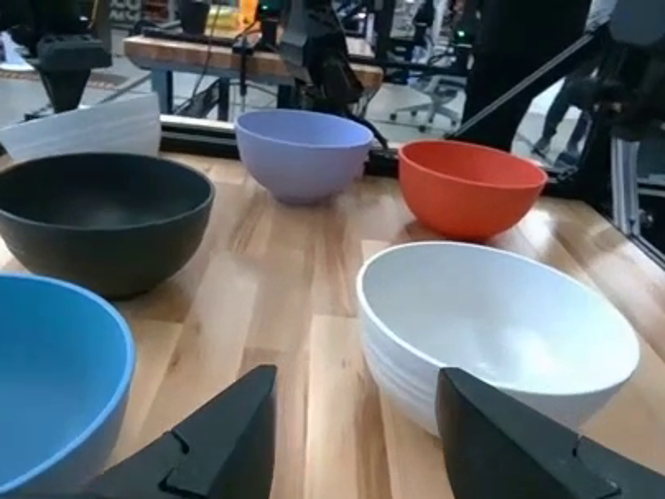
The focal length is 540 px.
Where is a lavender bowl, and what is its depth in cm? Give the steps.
Pixel: (302, 147)
Opposite edges: (241, 156), (366, 156)
Span in pixels = 366 - 241 = 125 px
Actual span ≈ 12.6 cm
Distance = focal length * actual span / span in pixels = 540 * 12.6 / 125 = 54.4 cm
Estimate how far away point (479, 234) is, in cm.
52.0
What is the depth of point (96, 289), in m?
0.343
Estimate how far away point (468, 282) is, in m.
0.359
